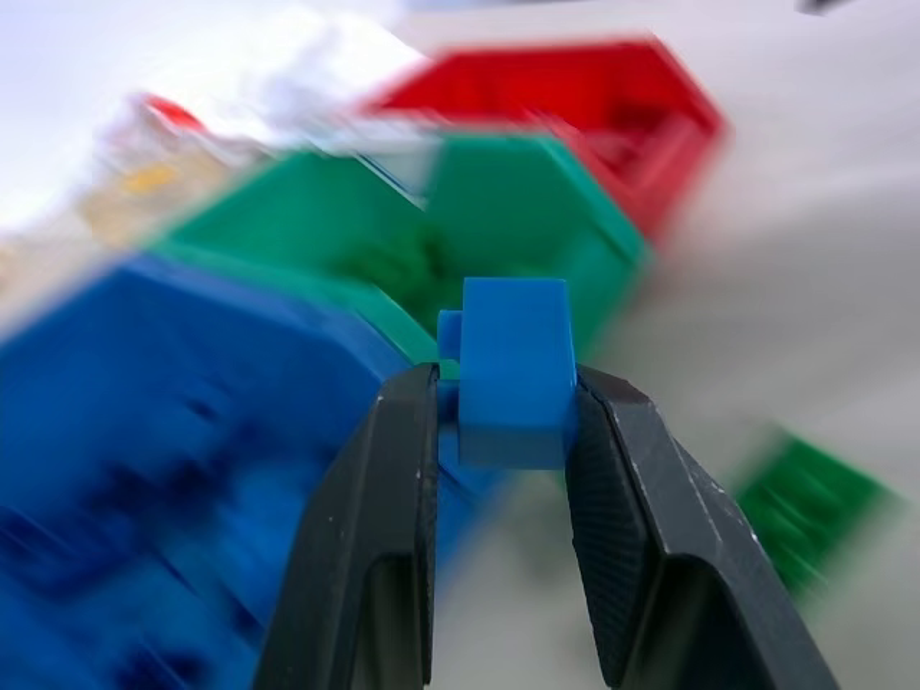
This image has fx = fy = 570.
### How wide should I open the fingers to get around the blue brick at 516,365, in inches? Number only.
0.7

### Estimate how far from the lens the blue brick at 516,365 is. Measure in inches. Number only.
3.6

